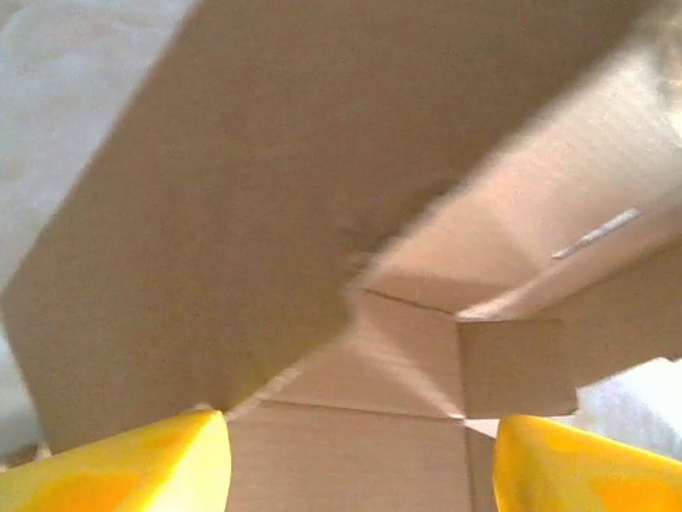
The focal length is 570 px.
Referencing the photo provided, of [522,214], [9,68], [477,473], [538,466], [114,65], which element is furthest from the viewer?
[477,473]

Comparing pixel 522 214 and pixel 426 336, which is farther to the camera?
pixel 426 336

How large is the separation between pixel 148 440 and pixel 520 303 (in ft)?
0.74

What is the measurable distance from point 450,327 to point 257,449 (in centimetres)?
12.0

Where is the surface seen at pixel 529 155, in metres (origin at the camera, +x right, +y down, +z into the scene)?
(0.060, -0.032, 0.177)

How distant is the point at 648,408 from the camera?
394 millimetres

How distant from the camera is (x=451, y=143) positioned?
0.08 meters

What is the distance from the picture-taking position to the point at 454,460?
0.24 metres

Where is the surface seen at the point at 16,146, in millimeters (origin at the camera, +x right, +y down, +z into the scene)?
(-89, -30, 157)

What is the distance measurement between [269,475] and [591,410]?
0.766 feet

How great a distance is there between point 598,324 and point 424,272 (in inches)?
3.94

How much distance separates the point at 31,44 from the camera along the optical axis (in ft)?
0.55

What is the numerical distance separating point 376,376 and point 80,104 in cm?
14.1

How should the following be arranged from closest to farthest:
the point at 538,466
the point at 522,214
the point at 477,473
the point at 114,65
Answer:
the point at 538,466, the point at 114,65, the point at 522,214, the point at 477,473

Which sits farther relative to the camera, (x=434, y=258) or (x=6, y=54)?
(x=434, y=258)

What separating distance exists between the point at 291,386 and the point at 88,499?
0.12m

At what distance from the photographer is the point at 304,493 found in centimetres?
18.6

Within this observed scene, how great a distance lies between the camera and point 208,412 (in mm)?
91

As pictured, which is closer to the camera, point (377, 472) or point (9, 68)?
point (9, 68)

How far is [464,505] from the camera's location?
236mm

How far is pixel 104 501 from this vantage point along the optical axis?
7.4cm

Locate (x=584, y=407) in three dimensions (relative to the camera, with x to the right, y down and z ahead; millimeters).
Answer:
(143, 89, 332)

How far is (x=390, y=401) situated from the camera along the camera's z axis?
225 millimetres
